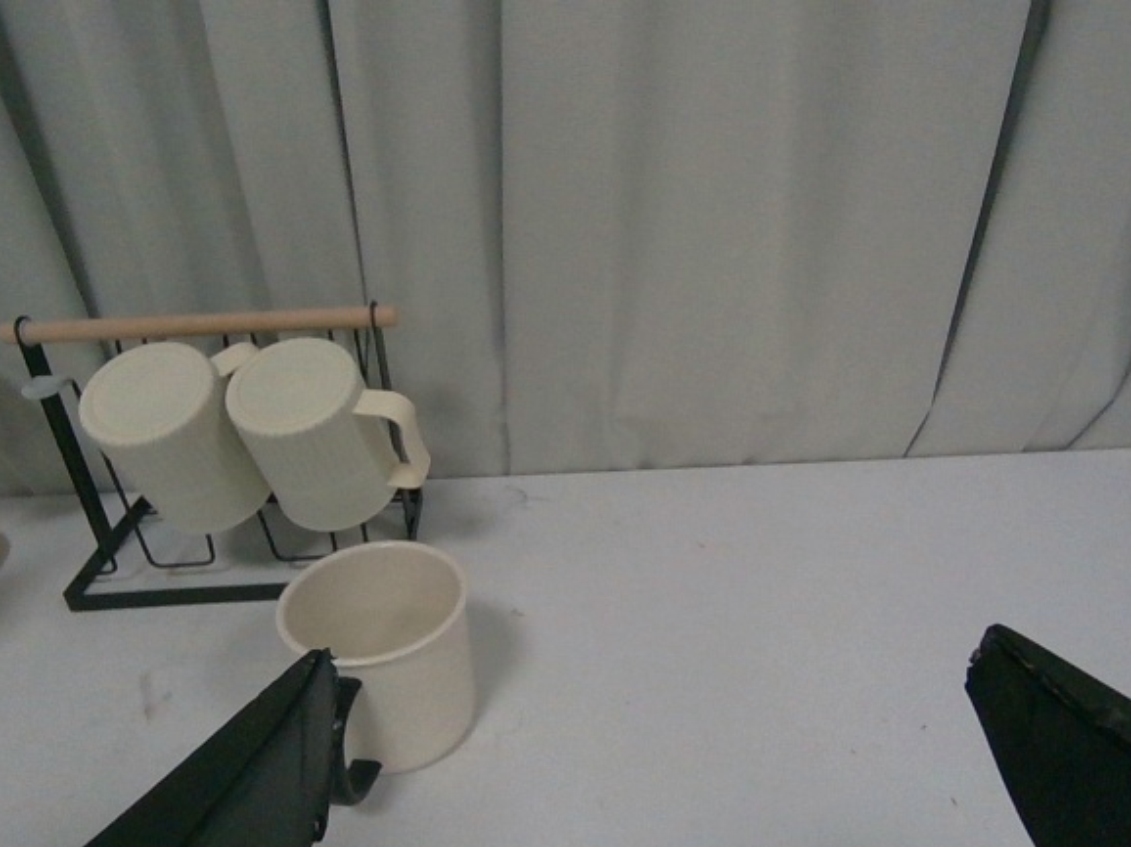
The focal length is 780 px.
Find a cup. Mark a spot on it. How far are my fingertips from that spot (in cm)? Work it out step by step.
Where the fingertips would meet: at (620, 654), depth ≈ 10.0 cm
Cup: at (382, 605), depth ≈ 44.6 cm
Ahead = object depth − fingertip depth = 44.6 − 10.0 = 34.6 cm
Right of the fingertips ≈ -10.9 cm
Down from the fingertips ≈ 5.0 cm
Straight-line distance = √(ahead² + right² + down²) = √(34.6² + (-10.9)² + 5.0²) = 36.6 cm
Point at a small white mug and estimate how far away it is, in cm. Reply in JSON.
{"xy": [304, 409], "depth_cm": 42.4}
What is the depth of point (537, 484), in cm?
64.0
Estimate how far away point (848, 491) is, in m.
0.623
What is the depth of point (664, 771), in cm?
39.7
